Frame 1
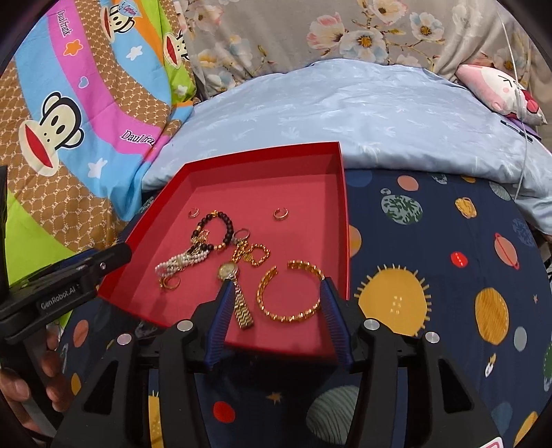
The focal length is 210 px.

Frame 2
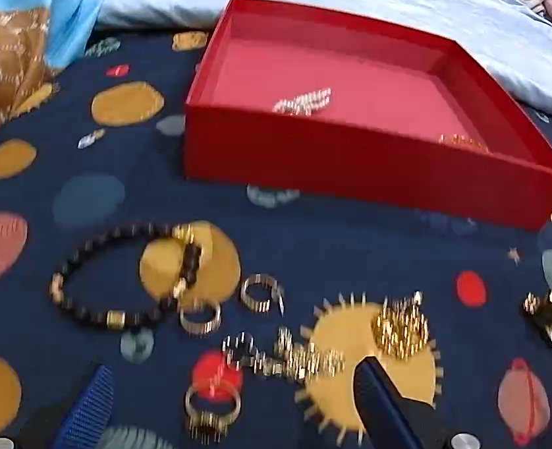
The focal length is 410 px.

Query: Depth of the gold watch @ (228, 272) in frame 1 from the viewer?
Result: 19.6 centimeters
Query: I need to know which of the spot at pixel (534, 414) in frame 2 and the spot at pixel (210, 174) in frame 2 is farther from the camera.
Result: The spot at pixel (210, 174) in frame 2
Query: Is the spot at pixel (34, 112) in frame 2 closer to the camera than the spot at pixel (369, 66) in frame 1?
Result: Yes
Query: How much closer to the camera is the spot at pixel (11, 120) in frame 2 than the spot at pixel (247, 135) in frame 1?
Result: 11.4 centimeters
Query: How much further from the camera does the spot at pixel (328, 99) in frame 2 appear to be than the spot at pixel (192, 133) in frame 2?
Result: 9.5 centimeters
